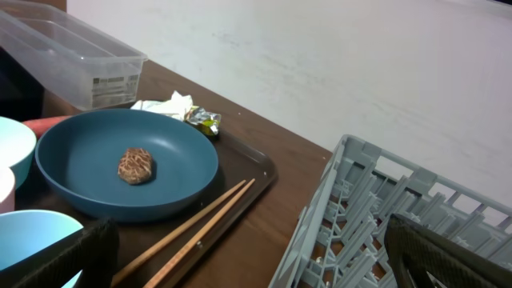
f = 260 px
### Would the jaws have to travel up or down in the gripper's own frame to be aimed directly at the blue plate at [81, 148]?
down

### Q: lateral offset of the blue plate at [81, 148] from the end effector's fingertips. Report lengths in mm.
228 mm to the left

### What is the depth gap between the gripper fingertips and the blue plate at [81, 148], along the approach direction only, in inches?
9.1 in

